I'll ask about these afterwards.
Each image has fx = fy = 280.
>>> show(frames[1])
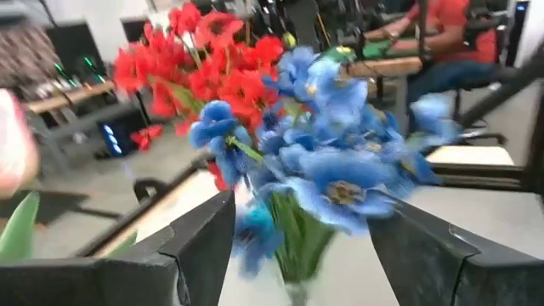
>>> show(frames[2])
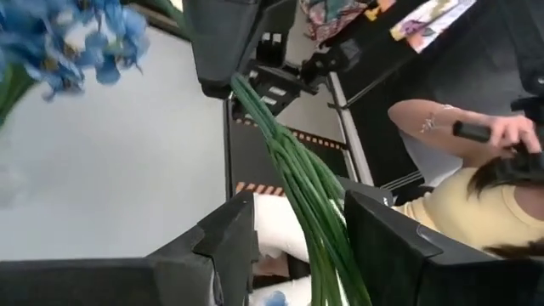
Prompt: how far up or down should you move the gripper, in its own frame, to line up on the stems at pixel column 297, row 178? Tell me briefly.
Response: Target offset 0.013 m up.

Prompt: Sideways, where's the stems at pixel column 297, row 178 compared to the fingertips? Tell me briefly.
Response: Roughly 0.002 m to the left for the stems at pixel column 297, row 178.

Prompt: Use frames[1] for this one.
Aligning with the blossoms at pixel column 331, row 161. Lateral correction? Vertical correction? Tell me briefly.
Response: The move is 0.011 m to the right and 0.017 m up.

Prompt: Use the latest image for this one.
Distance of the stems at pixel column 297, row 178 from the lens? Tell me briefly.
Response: Roughly 0.102 m.

